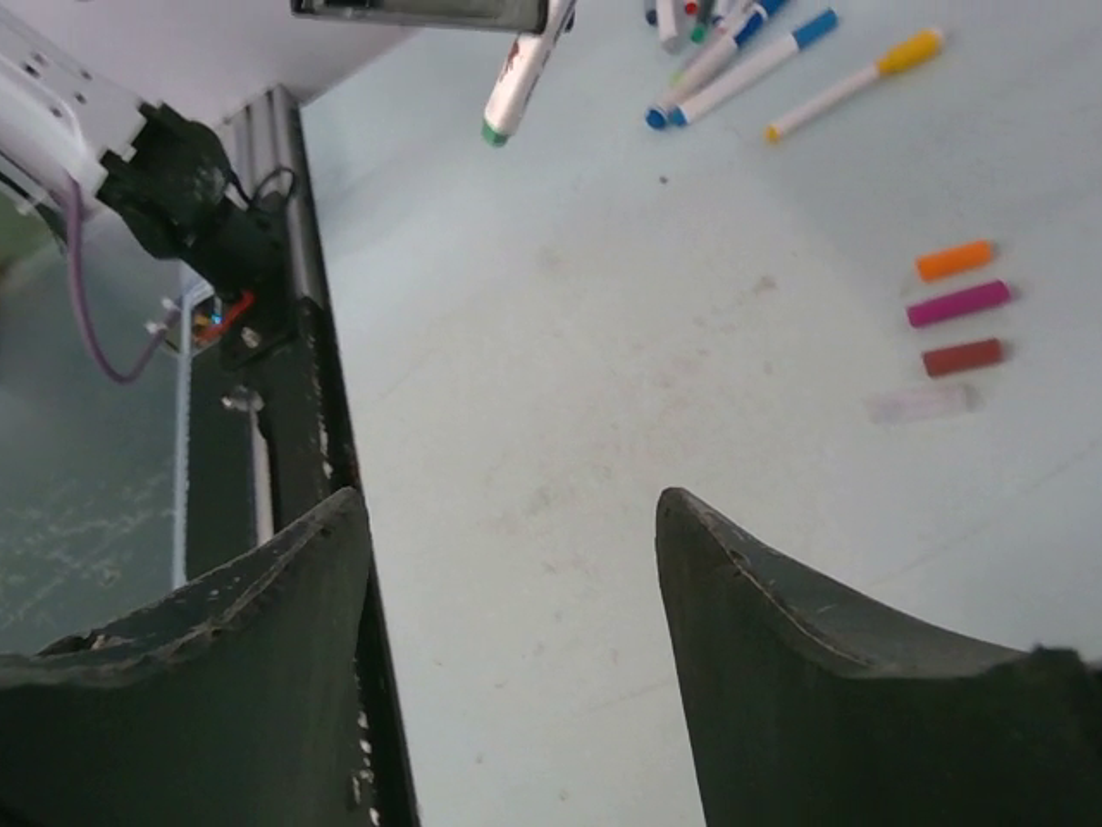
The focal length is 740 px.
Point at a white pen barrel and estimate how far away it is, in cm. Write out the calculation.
Position in the image: (865, 78)
Endpoints: (768, 135), (878, 69)
Size in pixels = √((878 - 768)² + (135 - 69)²) = 128 px
Real size ≈ 7.3 cm
Distance from the camera = focal length × real size / size in pixels = 740 × 7.3 / 128 = 42.2 cm
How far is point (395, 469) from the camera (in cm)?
46.2
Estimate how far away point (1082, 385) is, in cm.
31.3
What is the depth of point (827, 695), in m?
0.07
